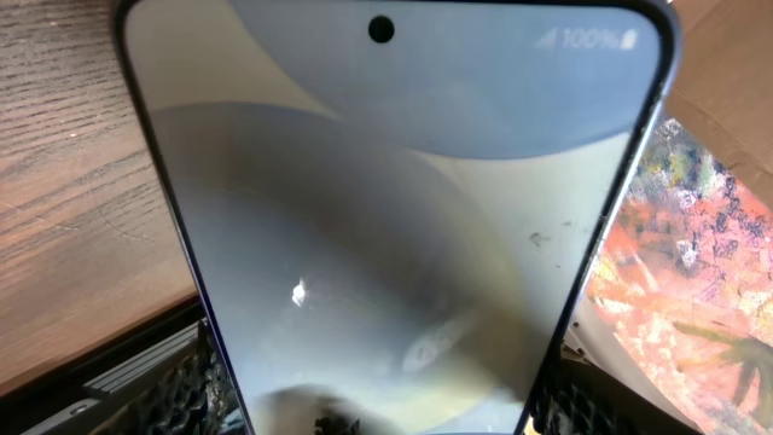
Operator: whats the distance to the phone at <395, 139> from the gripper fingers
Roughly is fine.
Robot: 0.06 metres
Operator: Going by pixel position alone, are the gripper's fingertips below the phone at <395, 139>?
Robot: yes
